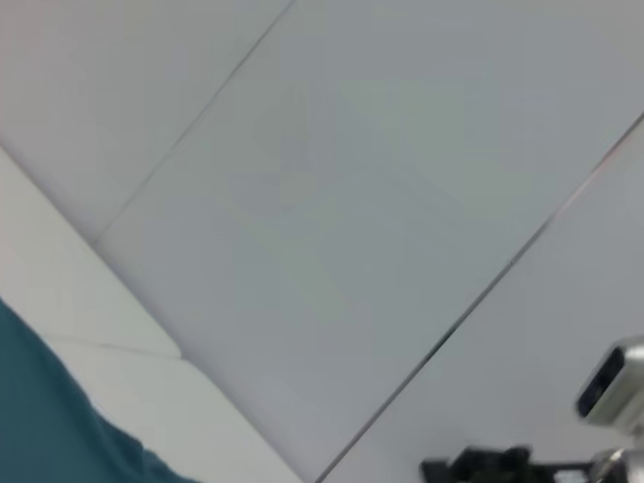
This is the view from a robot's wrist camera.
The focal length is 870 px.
Estimate the distance between the camera and the spot at pixel (502,360). Answer in centimetres. roughly 84.2cm
Estimate how far from the lens the spot at pixel (476,28) is. Answer in centimetres. roughly 91.5cm
How far from the camera would you say the spot at pixel (554,124) is? Answer in centimetres. roughly 86.9cm
So how far away from us is the spot at pixel (314,115) in this picture? Answer in centimetres. roughly 96.2cm
Could you check if the spot at pixel (529,255) is closer to the camera than 200cm? yep
camera to the spot at pixel (189,23) longer than camera to the spot at pixel (516,79)? yep
What's the straight distance from the spot at pixel (314,115) over to the spot at pixel (554,124)? Answer in centimetres. roughly 25.2cm
Any idea how far the spot at pixel (502,360) is from the spot at pixel (189,23)? Answer in centimetres. roughly 53.0cm
